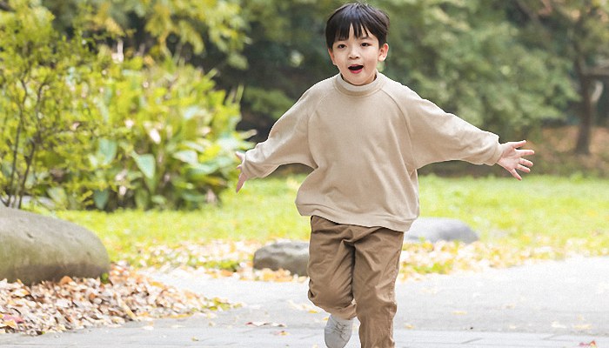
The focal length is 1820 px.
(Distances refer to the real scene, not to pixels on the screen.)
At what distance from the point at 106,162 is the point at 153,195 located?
1.39m

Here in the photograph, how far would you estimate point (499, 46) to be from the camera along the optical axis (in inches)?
1762

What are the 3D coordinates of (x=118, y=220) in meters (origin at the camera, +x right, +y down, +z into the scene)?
(-2.19, 0.55, 21.55)

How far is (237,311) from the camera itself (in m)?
11.8

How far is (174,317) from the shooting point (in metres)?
11.2

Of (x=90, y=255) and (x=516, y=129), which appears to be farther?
(x=516, y=129)

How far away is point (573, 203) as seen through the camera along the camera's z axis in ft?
99.2

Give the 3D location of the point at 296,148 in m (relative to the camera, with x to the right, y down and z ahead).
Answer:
(-0.04, -0.11, 7.95)

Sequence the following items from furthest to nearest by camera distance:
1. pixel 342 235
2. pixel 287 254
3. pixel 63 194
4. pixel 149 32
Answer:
pixel 149 32
pixel 63 194
pixel 287 254
pixel 342 235

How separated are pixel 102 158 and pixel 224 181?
10.1 ft

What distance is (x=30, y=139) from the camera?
15151mm

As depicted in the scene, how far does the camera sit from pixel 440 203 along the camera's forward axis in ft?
96.4

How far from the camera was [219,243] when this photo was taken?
18371mm

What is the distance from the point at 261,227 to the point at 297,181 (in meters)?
14.1

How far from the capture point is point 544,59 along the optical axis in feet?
154

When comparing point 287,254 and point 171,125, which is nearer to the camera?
point 287,254

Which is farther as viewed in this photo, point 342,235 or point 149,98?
point 149,98

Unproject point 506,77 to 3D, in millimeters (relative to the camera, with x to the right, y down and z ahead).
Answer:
(5123, -2435, 46200)

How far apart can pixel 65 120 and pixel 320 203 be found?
7166 mm

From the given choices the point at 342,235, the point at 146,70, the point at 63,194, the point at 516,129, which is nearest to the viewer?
the point at 342,235

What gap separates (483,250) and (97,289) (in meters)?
7.10

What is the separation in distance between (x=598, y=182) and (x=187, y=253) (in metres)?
26.6

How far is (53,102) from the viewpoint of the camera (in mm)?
14937
